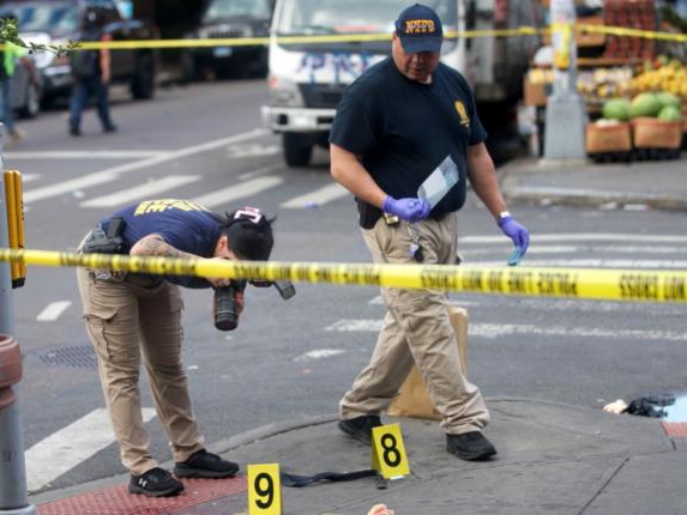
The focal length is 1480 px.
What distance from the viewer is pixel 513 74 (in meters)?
20.6

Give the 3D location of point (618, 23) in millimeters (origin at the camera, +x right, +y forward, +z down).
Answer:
(3559, 19162, -3039)

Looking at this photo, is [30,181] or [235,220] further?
[30,181]

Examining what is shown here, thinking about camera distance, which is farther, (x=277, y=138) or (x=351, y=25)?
(x=277, y=138)

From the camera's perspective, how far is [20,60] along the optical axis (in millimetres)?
23921

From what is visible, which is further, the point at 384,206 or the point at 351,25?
the point at 351,25

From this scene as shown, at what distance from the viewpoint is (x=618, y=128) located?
1699cm

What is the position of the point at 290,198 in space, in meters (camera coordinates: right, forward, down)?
(-0.58, 16.30, -0.65)

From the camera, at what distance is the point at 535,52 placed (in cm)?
2096

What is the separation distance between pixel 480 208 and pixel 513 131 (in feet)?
24.4

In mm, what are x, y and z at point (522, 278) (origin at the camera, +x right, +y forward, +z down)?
(551, 4561, 65)

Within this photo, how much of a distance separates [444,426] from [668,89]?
11.8 meters

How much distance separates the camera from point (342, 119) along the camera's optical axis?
21.9 ft

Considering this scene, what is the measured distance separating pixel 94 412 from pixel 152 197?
28.2 feet

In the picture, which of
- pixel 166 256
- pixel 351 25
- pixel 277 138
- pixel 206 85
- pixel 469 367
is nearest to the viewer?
pixel 166 256

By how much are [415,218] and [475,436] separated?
101 cm

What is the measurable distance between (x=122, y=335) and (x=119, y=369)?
5.9 inches

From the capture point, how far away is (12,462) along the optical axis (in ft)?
18.7

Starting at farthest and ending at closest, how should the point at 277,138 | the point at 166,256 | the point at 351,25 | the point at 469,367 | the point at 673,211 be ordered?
the point at 277,138
the point at 351,25
the point at 673,211
the point at 469,367
the point at 166,256

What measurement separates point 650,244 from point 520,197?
330cm

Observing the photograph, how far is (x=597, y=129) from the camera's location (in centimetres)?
1702

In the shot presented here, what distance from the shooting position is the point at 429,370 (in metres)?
6.59

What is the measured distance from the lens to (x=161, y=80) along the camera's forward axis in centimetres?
3583
